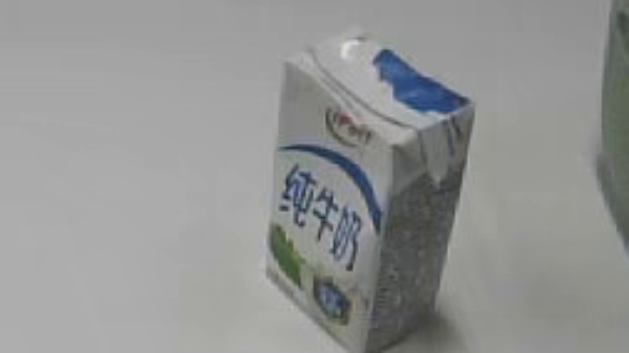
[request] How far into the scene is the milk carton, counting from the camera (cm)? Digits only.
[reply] 44.5
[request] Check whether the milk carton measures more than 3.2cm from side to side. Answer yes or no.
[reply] yes
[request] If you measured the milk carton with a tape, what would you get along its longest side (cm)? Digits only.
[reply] 11.7
